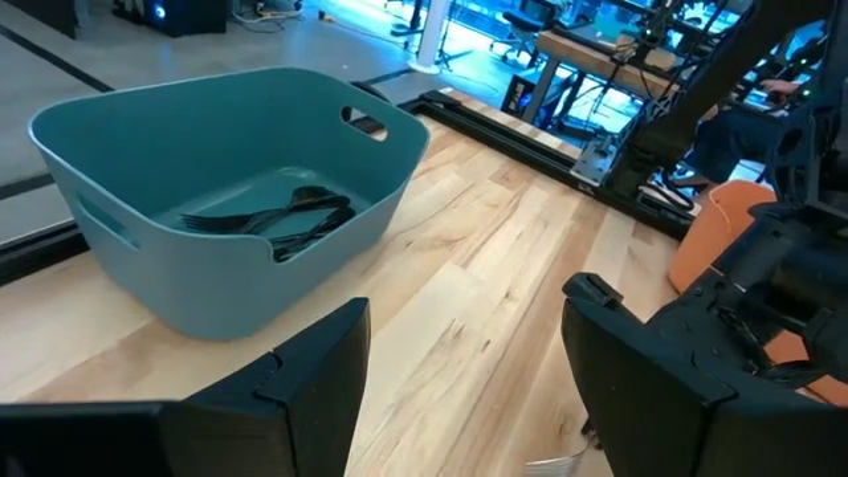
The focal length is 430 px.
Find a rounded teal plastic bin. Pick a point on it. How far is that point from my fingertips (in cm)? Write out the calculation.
Where the fingertips would meet: at (468, 317), depth ~ 11.0 cm
Rounded teal plastic bin: at (199, 146), depth ~ 38.8 cm
Forward = object depth - fingertip depth = 38.8 - 11.0 = 27.8 cm
Right of the fingertips ~ -21.9 cm
Down from the fingertips ~ -10.7 cm
Total distance = sqrt(forward**2 + right**2 + down**2) = sqrt(27.8**2 + (-21.9)**2 + (-10.7)**2) = 37.0 cm
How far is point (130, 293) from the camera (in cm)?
32.3
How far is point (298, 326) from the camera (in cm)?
34.4
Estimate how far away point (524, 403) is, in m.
0.345
